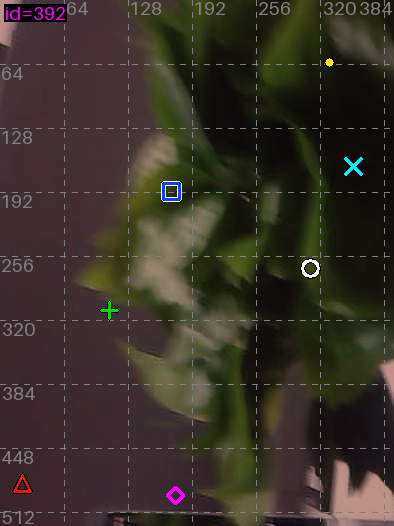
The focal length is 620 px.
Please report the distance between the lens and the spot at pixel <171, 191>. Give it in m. 0.269 meters
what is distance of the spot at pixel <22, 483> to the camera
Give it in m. 0.572 meters
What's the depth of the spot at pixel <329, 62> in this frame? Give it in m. 0.201 meters
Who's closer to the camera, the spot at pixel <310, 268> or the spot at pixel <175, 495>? the spot at pixel <310, 268>
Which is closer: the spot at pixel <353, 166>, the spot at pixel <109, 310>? the spot at pixel <353, 166>
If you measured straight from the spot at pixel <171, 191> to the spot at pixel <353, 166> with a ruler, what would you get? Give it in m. 0.088 meters
